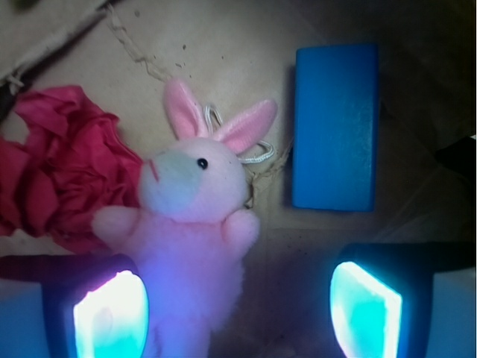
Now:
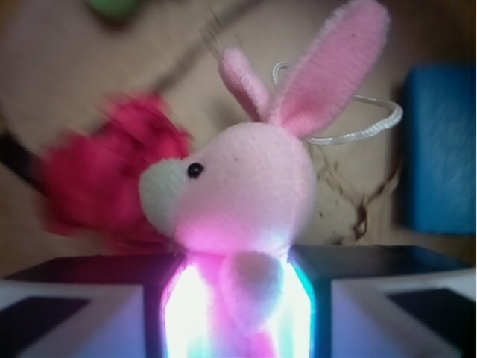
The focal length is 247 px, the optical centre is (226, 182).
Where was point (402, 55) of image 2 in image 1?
[297, 37]
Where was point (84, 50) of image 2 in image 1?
out of view
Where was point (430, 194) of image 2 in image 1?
[307, 173]
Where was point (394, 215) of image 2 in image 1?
[282, 193]
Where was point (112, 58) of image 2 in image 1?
[9, 32]
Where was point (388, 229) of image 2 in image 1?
[276, 206]
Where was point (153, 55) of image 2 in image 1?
[47, 28]
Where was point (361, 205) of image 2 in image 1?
[253, 183]
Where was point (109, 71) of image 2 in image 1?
[6, 45]
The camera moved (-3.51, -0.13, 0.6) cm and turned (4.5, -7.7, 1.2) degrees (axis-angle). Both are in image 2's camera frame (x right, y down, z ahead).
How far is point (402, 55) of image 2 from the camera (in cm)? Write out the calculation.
Match in image 1: (297, 37)
Lens distortion: too large to triangulate
Estimated depth: about 10.6 cm
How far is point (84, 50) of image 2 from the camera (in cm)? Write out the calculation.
Match in image 1: out of view, so can't triangulate
Estimated depth: about 11.4 cm
